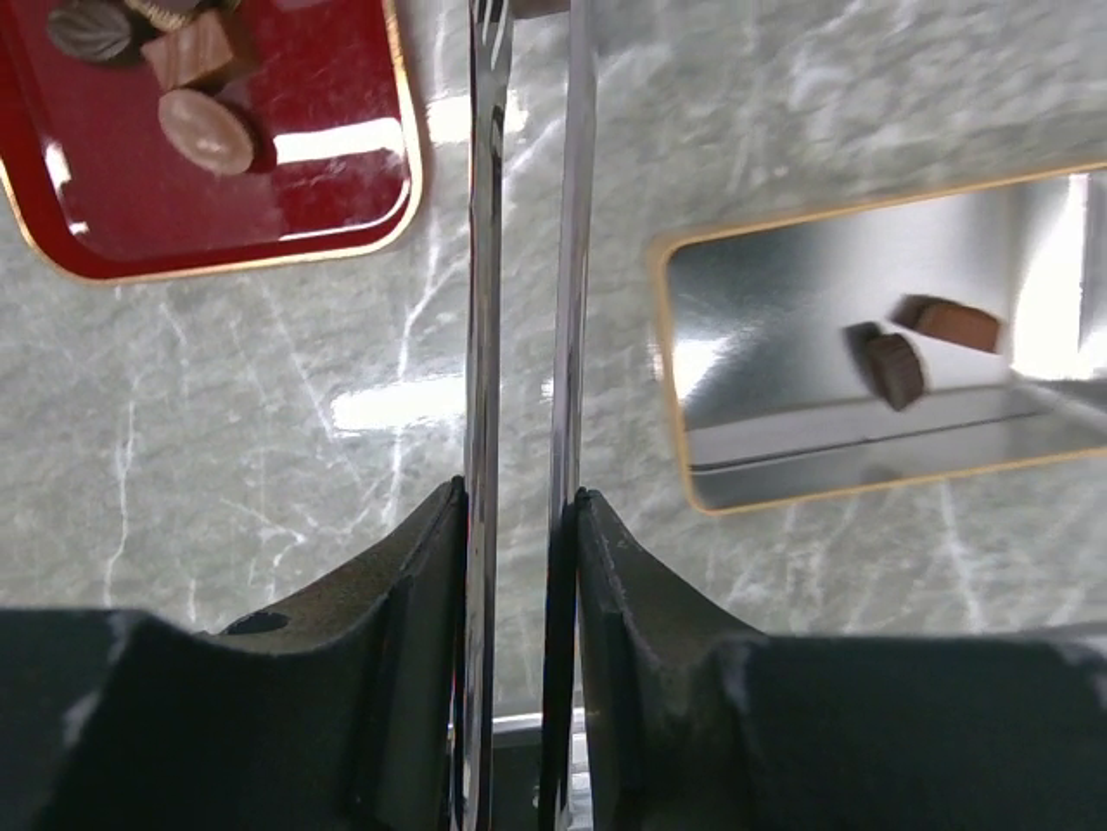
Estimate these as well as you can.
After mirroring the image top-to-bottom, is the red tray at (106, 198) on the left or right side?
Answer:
Left
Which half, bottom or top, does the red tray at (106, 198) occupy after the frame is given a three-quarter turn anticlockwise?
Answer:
Top
